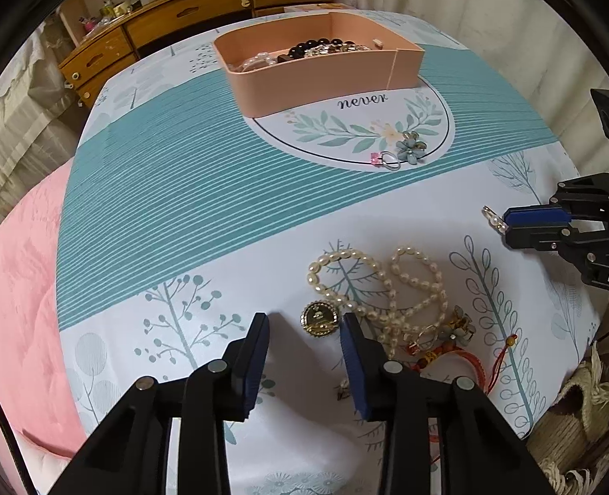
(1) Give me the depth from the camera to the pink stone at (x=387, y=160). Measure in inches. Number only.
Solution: 6.4
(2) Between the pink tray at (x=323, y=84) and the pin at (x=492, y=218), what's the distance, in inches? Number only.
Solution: 6.7
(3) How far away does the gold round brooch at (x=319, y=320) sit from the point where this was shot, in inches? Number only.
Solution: 5.0
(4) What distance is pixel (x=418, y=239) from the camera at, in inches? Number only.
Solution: 5.6
